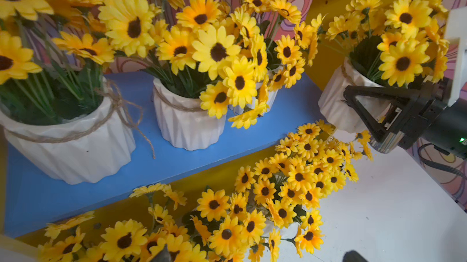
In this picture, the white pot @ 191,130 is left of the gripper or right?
I'm going with left.

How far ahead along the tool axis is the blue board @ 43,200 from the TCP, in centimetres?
About 8.9 centimetres.

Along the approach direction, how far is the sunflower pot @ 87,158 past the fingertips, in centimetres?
Still 9.8 centimetres.

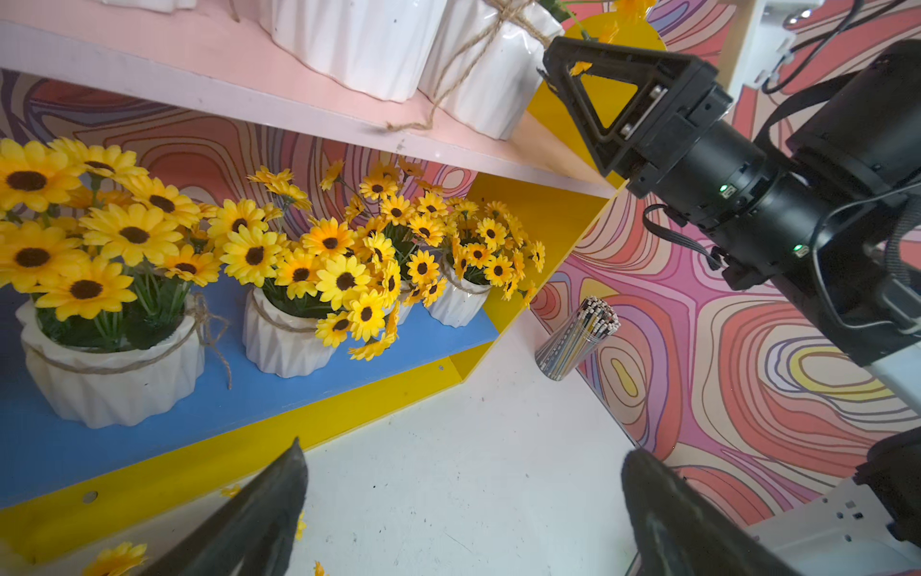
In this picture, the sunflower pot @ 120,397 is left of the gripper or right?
I'm going with left.

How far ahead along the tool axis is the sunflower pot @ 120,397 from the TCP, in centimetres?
About 9.7 centimetres.

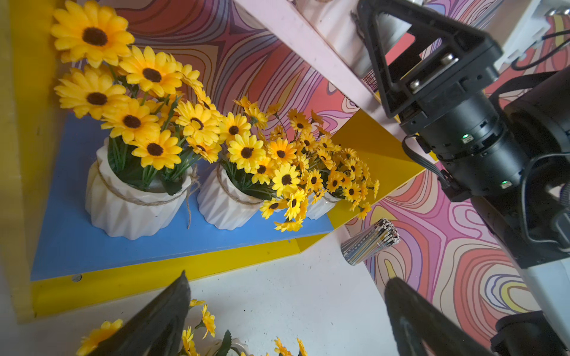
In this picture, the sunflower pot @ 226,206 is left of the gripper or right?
I'm going with left.

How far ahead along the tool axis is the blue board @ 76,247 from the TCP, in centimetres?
About 8.0 centimetres.

